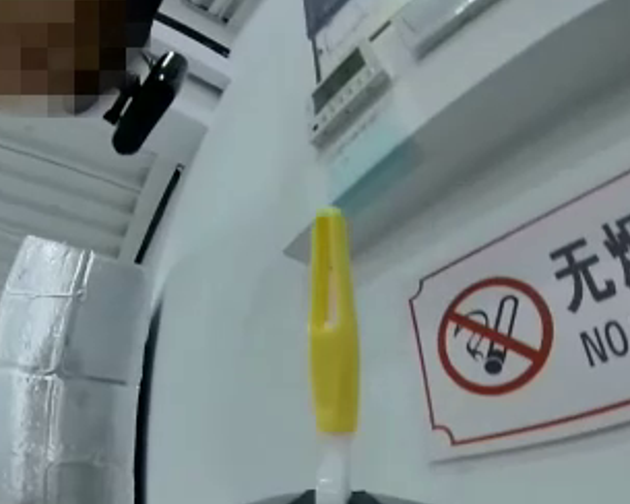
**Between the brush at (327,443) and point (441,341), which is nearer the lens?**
The brush at (327,443) is nearer.

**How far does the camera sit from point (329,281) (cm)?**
I'd estimate 11.8 cm.

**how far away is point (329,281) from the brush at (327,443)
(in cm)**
Around 6.0 cm, point to point.

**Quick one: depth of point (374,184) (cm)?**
Somewhere near 22.6 cm.

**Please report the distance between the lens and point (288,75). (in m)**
Point (288,75) sits about 0.677 m away.

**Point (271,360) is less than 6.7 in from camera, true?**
nope

